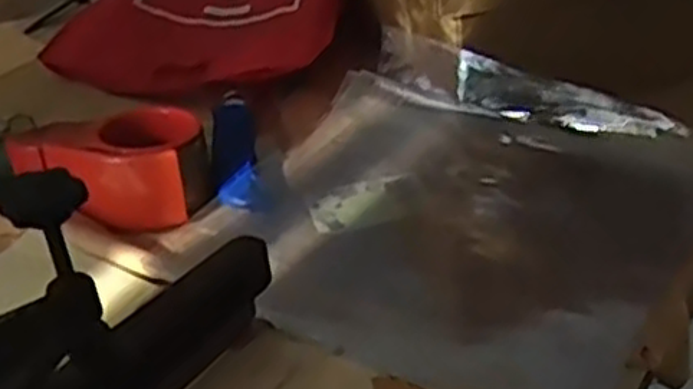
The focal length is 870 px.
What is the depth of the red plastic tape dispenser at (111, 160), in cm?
65.4
